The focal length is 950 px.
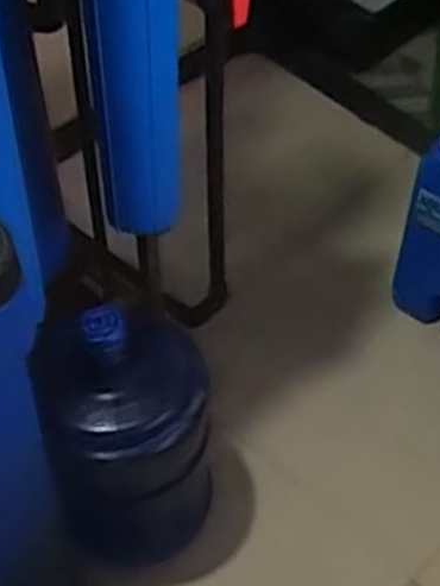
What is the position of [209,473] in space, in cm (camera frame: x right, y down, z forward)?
(-1.6, 28.4, 147.6)

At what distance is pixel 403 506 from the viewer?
173.2 cm

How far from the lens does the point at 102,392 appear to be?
1.21 m

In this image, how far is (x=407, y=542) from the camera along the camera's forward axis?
1.72 meters

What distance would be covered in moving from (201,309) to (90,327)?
0.50m

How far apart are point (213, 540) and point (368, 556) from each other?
1.278ft

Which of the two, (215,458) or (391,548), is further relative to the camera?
(391,548)

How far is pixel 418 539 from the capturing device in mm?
1719

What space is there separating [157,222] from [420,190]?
49.4cm

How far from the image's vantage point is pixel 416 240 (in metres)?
1.67

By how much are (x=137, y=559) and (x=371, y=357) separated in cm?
67.7

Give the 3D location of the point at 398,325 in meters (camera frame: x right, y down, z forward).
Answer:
(0.345, 0.062, 1.809)

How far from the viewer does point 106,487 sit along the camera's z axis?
125.7 centimetres

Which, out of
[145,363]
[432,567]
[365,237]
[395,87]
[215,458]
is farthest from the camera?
[395,87]

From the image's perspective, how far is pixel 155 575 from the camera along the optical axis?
4.559ft

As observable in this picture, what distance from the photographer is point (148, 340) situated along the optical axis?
3.901 feet

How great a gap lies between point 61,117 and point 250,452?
2.807ft

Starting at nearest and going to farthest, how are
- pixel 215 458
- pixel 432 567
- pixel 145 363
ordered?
1. pixel 145 363
2. pixel 215 458
3. pixel 432 567

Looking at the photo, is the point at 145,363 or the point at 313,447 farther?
the point at 313,447

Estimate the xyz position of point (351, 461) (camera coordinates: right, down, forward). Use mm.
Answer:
(250, 321, 1779)

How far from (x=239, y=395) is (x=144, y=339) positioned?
0.68 metres

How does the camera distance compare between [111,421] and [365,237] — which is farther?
[365,237]

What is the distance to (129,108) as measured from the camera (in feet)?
4.04
